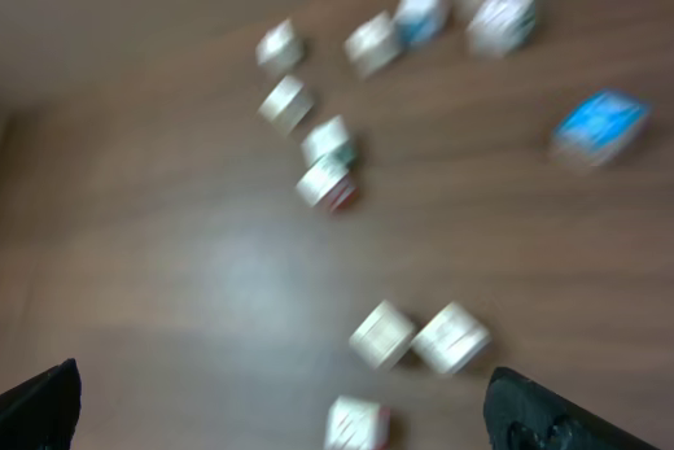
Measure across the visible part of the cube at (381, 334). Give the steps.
Actual size ≈ 3.6 cm
Endpoints: (365, 319), (403, 356)
Size in pixels = sqrt((403 - 365)^2 + (356 - 319)^2) = 53 px
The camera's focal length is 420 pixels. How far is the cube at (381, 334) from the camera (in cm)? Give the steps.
Distance from the camera = focal length * actual size / size in pixels = 420 * 3.6 / 53 = 28.5 cm
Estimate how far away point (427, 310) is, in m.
0.309
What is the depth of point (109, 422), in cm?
42.1
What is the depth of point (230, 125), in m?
0.482
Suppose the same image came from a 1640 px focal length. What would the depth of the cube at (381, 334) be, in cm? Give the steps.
Distance from the camera = focal length * actual size / size in pixels = 1640 * 3.6 / 53 = 111.4 cm
